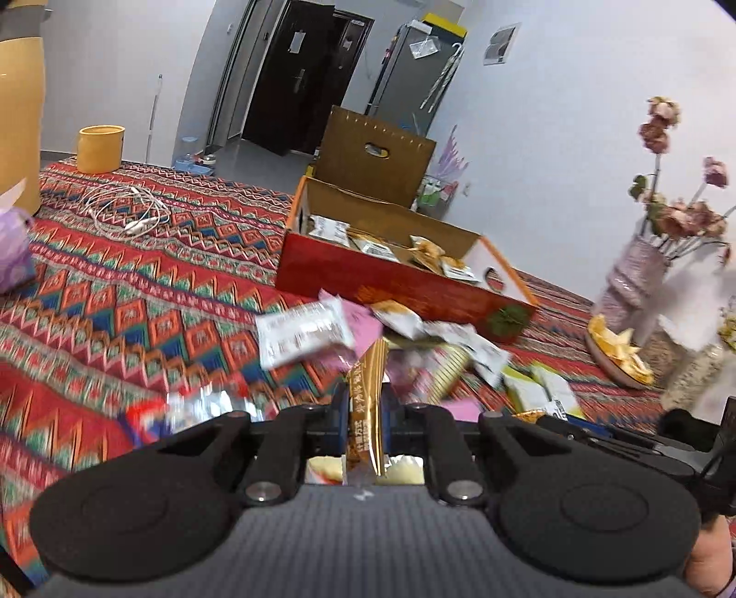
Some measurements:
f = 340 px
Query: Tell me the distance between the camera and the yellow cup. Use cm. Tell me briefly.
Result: The depth of the yellow cup is 42.6 centimetres.
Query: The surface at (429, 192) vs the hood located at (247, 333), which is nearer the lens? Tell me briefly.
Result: I don't see the hood anywhere in the frame.
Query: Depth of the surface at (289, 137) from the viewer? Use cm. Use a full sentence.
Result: From the look of it, the surface at (289, 137) is 393.3 centimetres from the camera.
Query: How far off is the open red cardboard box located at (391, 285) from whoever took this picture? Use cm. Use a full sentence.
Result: In this image, the depth of the open red cardboard box located at (391, 285) is roughly 37.2 centimetres.
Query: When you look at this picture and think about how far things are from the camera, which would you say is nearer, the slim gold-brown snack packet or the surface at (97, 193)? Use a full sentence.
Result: Comparing how far the slim gold-brown snack packet and the surface at (97, 193) are from the camera, the nearer is the slim gold-brown snack packet.
